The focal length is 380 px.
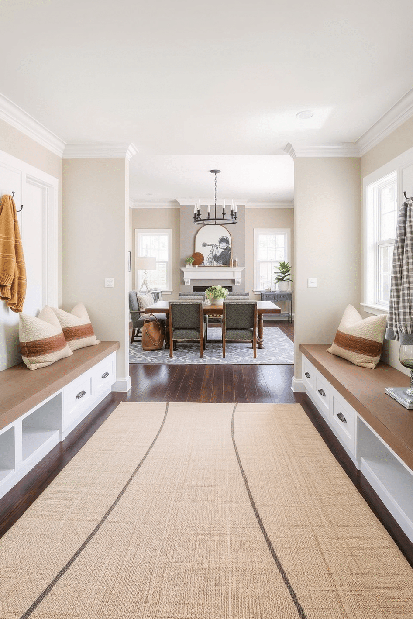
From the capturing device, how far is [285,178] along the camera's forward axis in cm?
669

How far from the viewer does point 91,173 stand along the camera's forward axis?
4011 mm

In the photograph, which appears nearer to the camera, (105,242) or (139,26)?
(139,26)

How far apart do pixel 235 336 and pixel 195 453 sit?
9.78 ft

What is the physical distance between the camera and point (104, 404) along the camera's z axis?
370 cm

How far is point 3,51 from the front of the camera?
2.28 meters

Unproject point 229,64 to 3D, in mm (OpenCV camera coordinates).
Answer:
(147, -1545, 2424)

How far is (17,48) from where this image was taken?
2248mm

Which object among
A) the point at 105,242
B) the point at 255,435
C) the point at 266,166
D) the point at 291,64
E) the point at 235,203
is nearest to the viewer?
the point at 291,64

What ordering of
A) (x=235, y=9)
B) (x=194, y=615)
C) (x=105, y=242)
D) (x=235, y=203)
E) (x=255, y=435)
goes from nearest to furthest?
(x=194, y=615), (x=235, y=9), (x=255, y=435), (x=105, y=242), (x=235, y=203)

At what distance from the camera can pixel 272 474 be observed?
92.6 inches

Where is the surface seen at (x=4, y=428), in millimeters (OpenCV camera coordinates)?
(-1081, 634, 2045)

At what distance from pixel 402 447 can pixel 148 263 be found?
6.42m

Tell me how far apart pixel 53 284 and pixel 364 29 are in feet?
10.7

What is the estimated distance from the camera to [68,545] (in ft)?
5.66

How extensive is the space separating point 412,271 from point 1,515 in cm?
287

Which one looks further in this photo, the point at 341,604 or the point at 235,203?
the point at 235,203

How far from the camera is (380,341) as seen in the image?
3.17m

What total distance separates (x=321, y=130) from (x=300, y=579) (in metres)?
3.44

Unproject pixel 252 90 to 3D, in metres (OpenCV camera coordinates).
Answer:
(0.33, -1.58, 2.77)

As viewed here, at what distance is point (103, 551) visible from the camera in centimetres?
168

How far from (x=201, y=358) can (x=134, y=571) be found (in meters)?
3.95

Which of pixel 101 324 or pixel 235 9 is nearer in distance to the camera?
pixel 235 9
